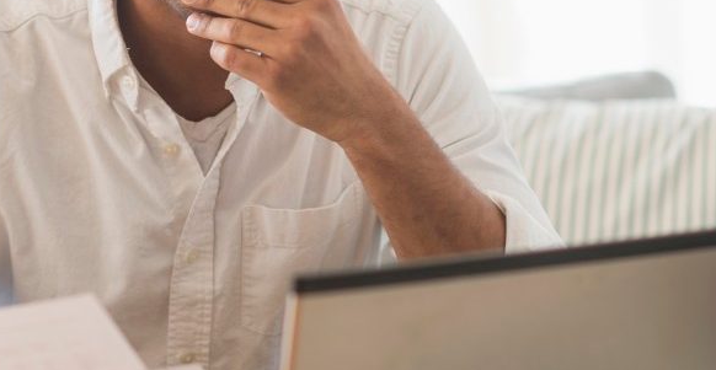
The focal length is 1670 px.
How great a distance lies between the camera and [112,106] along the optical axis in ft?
5.25

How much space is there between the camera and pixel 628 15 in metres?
2.97

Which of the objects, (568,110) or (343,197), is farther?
(568,110)

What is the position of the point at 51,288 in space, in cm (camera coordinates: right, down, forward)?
(-29, 10, 158)

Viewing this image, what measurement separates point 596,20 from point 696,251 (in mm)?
2132

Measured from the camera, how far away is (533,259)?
965 millimetres

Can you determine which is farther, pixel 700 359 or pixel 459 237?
pixel 459 237

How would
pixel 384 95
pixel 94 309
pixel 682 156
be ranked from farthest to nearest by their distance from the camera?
pixel 682 156 > pixel 384 95 > pixel 94 309

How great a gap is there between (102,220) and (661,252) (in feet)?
2.39

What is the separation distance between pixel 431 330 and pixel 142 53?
2.51 ft

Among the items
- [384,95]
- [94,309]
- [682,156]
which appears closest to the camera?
[94,309]

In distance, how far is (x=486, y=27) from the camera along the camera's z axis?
3593 mm

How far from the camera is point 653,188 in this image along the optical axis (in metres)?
2.18

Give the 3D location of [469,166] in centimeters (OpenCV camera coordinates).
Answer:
(11, -2, 159)

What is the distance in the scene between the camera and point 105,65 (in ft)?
5.22

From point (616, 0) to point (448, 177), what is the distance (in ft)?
5.41

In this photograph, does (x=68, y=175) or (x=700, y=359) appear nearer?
(x=700, y=359)

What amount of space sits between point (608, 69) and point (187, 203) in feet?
5.37

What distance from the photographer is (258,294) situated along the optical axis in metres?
1.58

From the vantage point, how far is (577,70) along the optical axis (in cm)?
320

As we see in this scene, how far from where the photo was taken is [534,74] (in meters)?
3.36

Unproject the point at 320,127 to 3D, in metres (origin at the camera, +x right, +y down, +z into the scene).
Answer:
(-0.03, -0.05, 1.41)

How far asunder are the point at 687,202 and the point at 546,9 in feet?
3.94
